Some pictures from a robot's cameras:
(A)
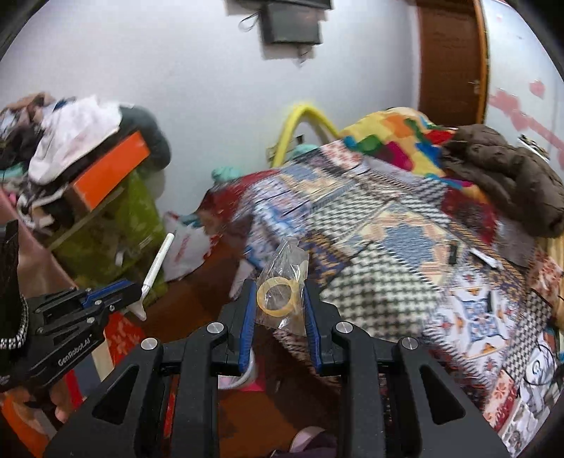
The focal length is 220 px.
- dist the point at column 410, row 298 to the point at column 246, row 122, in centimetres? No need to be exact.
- I'd say 120 cm.
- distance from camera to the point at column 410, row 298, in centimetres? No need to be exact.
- Close to 32 cm.
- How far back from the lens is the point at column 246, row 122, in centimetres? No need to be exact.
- The depth is 115 cm.
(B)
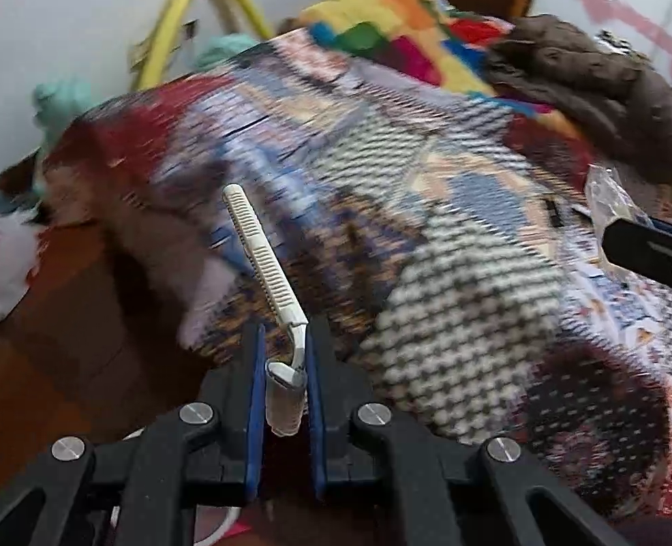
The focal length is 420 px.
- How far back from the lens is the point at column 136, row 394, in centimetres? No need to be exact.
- About 71 cm from the camera.
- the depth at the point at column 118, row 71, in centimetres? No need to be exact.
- Looks like 105 cm.
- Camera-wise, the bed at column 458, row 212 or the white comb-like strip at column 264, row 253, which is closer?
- It's the white comb-like strip.
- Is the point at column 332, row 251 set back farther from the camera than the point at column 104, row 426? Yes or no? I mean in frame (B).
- No.
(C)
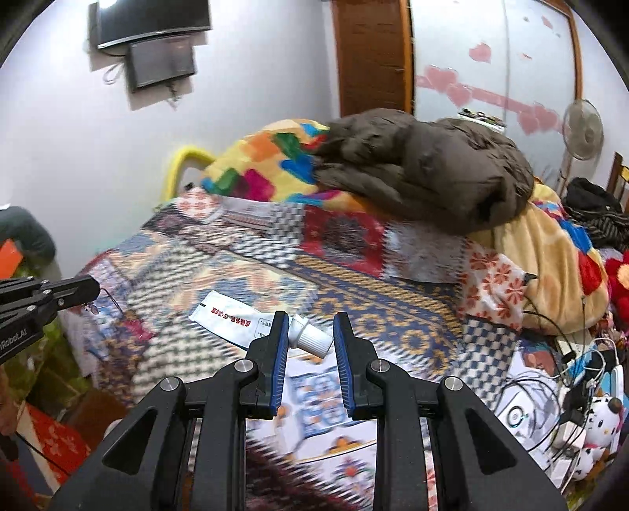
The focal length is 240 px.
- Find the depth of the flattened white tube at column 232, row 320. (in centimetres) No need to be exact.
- 14 cm or so.
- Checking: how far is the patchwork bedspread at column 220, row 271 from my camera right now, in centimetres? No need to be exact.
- Around 46 cm.
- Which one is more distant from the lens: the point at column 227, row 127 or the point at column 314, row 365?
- That would be the point at column 227, row 127.
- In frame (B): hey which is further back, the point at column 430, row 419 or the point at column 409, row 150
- The farther one is the point at column 409, row 150.
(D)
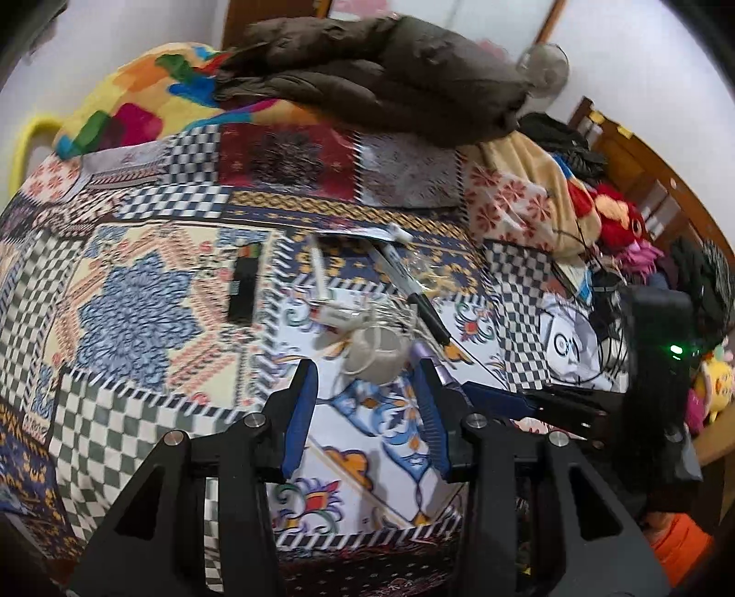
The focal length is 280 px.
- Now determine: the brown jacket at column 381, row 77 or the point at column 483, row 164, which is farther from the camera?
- I'd go with the point at column 483, row 164.
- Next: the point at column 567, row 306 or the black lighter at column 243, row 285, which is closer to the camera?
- The nearer one is the black lighter at column 243, row 285.
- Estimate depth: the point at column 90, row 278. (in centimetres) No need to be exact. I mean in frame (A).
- It's about 57 cm away.
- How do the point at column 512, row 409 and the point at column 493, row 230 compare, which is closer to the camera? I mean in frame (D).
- Pretty sure it's the point at column 512, row 409.
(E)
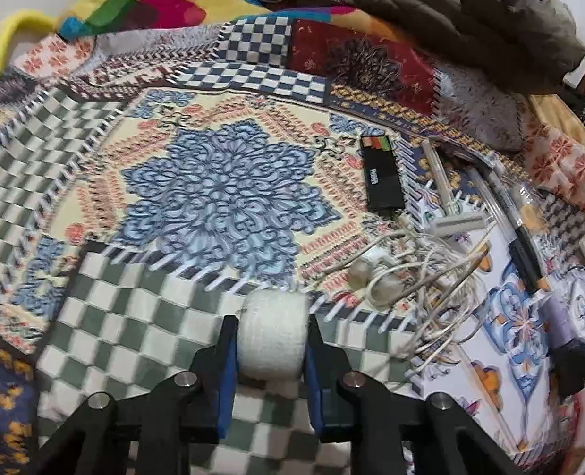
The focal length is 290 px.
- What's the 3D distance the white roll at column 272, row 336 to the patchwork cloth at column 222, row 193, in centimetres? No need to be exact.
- That's roughly 10 cm.
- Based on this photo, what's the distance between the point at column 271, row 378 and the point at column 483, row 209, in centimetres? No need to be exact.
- roughly 22 cm
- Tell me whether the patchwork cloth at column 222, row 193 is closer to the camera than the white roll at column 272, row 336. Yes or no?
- No.
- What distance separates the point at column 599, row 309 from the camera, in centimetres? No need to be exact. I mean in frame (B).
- The depth is 45 cm.
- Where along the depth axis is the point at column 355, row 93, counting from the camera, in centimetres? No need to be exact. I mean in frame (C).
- Its depth is about 225 cm.
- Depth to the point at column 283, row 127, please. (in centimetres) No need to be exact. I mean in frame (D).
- Close to 32 cm.
